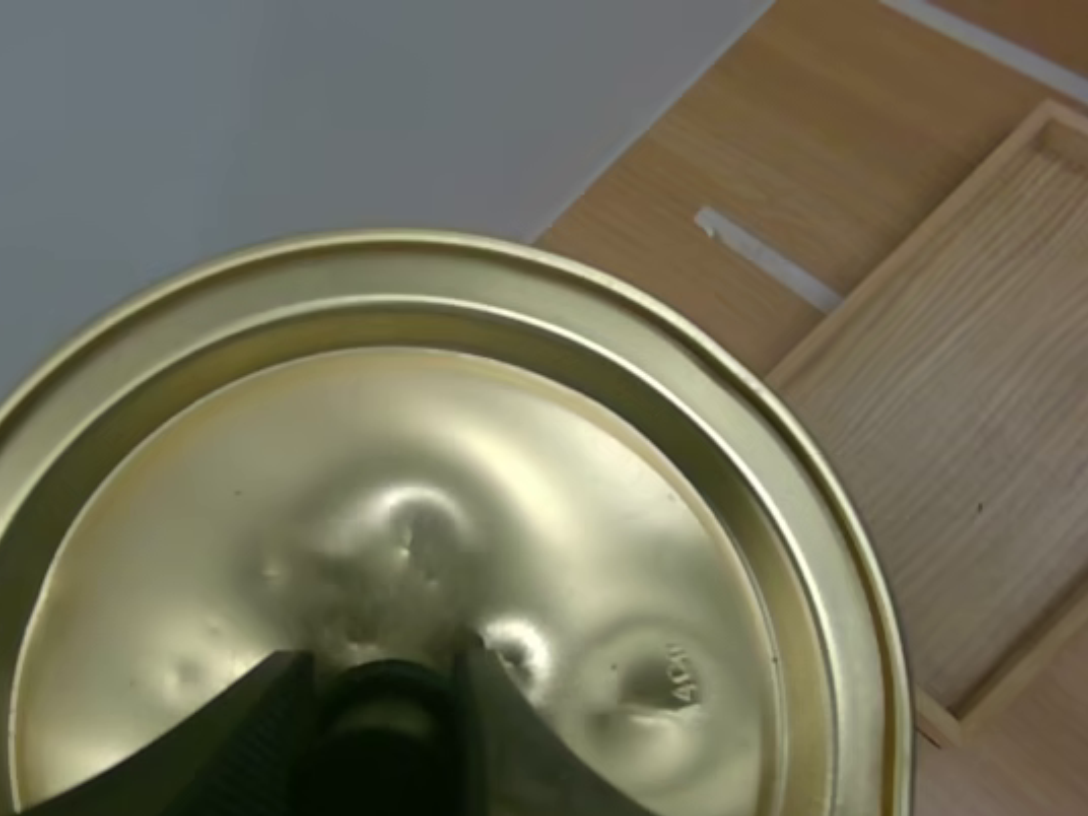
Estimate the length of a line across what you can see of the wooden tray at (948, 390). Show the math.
Physical span: about 23.9 cm
Opposite edges: (937, 208), (937, 741)
Span in pixels = 741 - 208 = 533 px
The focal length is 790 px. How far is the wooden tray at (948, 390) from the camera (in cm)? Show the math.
Distance from the camera = focal length * physical span / span in pixels = 790 * 23.9 / 533 = 35.4 cm
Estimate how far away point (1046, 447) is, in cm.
34.1
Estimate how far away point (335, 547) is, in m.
0.139
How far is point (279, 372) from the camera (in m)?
0.137
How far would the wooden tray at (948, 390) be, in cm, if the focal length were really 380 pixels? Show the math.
Distance from the camera = focal length * physical span / span in pixels = 380 * 23.9 / 533 = 17.0 cm
